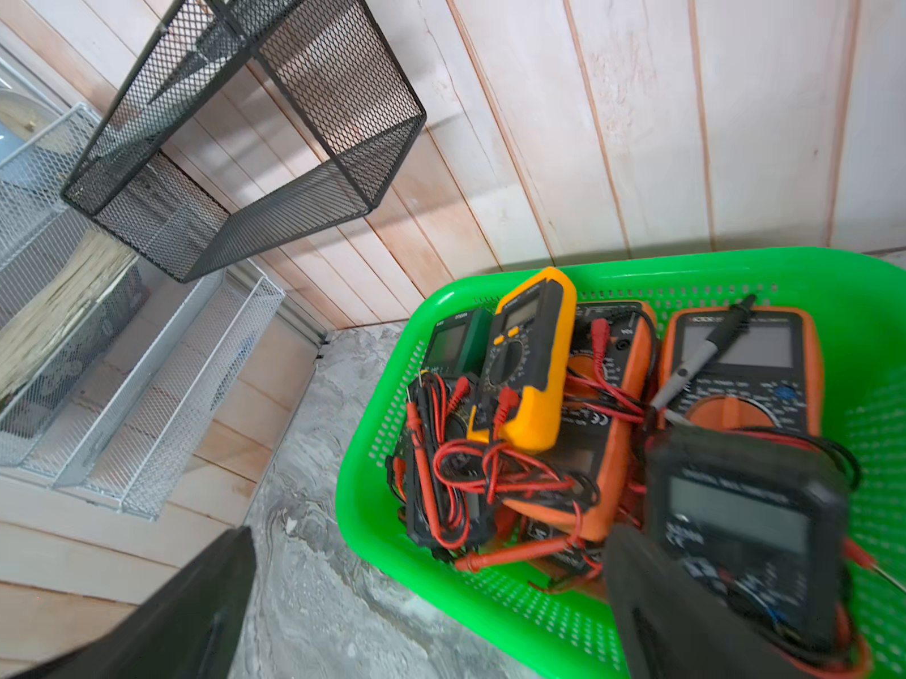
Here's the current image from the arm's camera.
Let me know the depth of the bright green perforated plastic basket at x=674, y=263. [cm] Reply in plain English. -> 28.6 centimeters.
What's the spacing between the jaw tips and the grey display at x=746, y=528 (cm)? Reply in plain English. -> 14.6 centimeters away.
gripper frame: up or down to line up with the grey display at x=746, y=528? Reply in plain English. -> Go down.
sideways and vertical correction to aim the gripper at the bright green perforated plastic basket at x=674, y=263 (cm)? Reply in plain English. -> It needs 18.1 centimeters right and 0.5 centimeters up.
